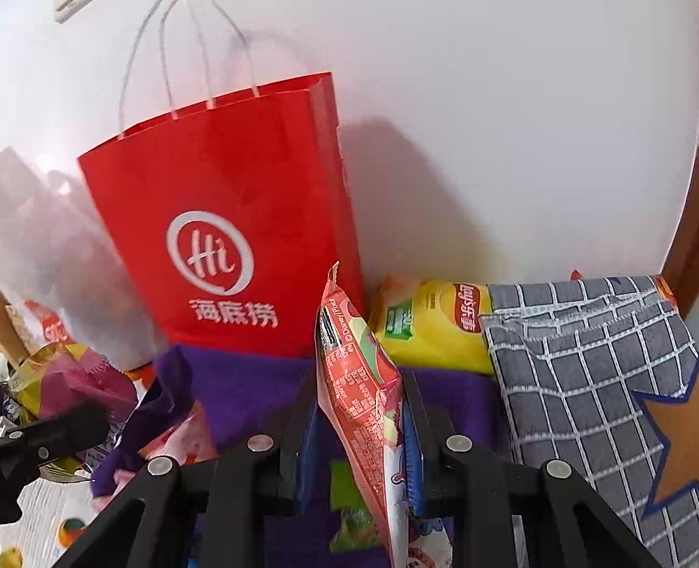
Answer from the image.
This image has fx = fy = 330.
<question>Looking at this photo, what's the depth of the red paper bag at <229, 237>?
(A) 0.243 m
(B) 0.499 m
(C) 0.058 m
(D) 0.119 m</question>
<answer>(A) 0.243 m</answer>
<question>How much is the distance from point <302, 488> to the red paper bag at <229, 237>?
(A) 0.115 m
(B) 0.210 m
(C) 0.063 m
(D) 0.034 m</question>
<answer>(B) 0.210 m</answer>
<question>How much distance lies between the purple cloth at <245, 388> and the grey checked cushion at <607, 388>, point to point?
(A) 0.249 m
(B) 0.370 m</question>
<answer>(B) 0.370 m</answer>
